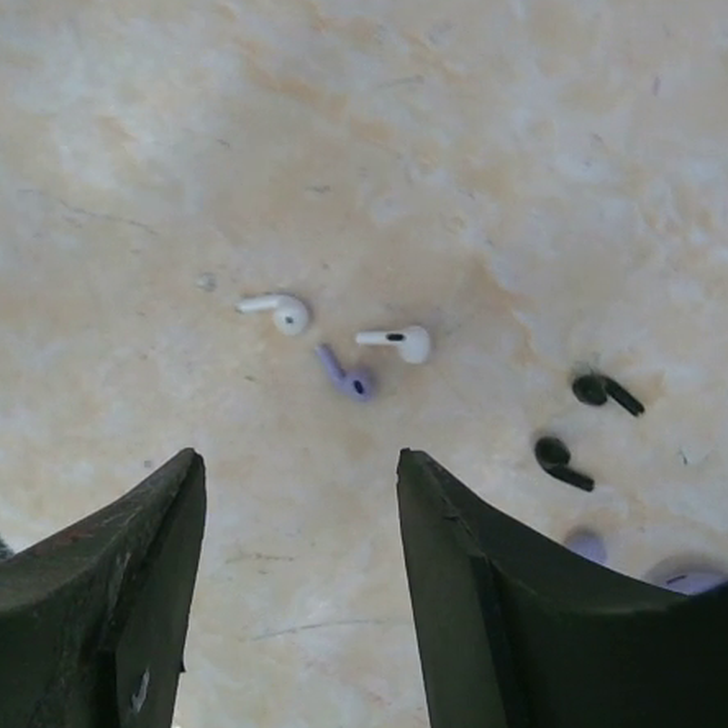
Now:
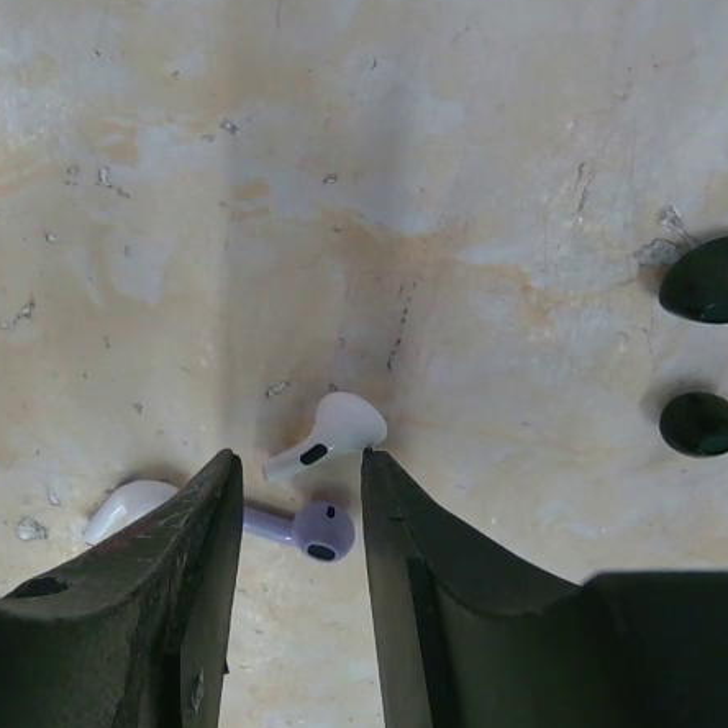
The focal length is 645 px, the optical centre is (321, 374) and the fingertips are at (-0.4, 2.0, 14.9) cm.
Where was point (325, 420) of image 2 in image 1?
[405, 332]
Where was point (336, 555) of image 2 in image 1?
[367, 394]
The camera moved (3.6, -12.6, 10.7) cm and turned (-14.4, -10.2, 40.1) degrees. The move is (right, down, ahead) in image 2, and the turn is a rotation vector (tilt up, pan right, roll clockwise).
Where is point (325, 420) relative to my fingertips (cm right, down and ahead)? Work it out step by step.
Match in image 1: (405, 332)
Lens distortion: small
Without the rotation = (405, 332) rotated by (14.4, 10.2, -40.1) degrees = (415, 81)
Parallax in y = 81 − 420 = -339 px
Pixels from centre = 81 − 374 = -293 px
Depth = (focal length × move down − pixels from centre × move ahead) / parallax = (645 × (-12.6) − (-293) × 10.7) / (-339) = (-8127 − (-3135.1)) / (-339) = -4991.9 / (-339) = 14.7 cm
Right of the camera = (x − centre x) × depth / focal length = (325 − 321) × 14.7 / 645 = 0.1 cm
Down from the camera = (y − centre y) × depth / focal length = (420 − 374) × 14.7 / 645 = 1.0 cm
From the fingertips = (right, down, depth) − fingertips = (0.1, 1.0, 14.7) − (-0.4, 2.0, 14.9) = (0.5, -1.0, -0.2) cm
Between the fingers? maybe
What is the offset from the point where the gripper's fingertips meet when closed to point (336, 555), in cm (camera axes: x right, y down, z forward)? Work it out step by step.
Match in image 1: (367, 394)
Lens distortion: small
Without the rotation = (367, 394) rotated by (14.4, 10.2, -40.1) degrees = (425, 163)
Parallax in y = 163 − 555 = -392 px
Pixels from centre = 163 − 374 = -211 px
Depth = (focal length × move down − pixels from centre × move ahead) / parallax = (645 × (-12.6) − (-211) × 10.7) / (-392) = (-8127 − (-2257.7)) / (-392) = -5869.3 / (-392) = 15.0 cm
Right of the camera = (x − centre x) × depth / focal length = (336 − 321) × 15.0 / 645 = 0.3 cm
Down from the camera = (y − centre y) × depth / focal length = (555 − 374) × 15.0 / 645 = 4.2 cm
From the fingertips = (right, down, depth) − fingertips = (0.3, 4.2, 15.0) − (-0.4, 2.0, 14.9) = (0.7, 2.2, 0.1) cm
Between the fingers? maybe
